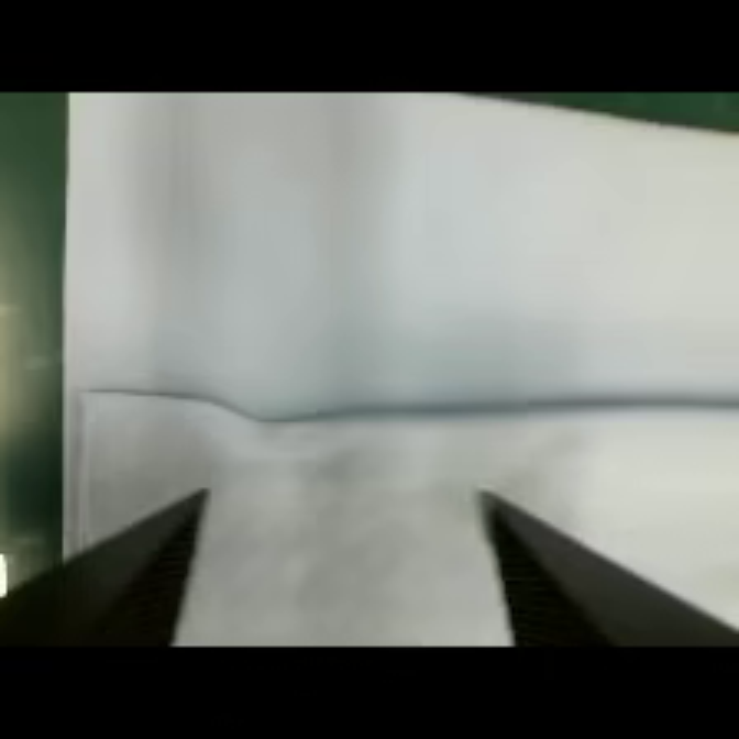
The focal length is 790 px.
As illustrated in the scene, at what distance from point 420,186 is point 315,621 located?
4.42 inches

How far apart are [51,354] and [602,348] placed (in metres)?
0.141

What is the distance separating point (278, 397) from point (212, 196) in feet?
0.163

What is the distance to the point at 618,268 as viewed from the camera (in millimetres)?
213

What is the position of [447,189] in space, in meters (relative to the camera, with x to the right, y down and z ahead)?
(0.025, -0.048, 0.196)

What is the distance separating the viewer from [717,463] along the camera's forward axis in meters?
0.231

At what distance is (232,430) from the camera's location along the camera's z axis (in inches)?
7.41

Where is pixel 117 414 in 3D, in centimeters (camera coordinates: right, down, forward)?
(-5.2, 0.7, 18.1)

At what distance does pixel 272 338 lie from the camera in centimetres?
19.0

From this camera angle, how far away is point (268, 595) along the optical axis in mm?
197

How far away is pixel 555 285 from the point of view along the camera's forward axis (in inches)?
8.23

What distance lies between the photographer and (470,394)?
20.7 centimetres

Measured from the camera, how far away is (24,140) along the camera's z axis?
0.550 feet

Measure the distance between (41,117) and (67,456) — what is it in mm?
74

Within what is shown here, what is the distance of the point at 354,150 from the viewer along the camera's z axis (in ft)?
0.617

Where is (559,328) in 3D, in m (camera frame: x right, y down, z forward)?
(0.057, -0.014, 0.211)

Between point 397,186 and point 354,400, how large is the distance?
0.054m

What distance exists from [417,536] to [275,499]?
0.129 feet
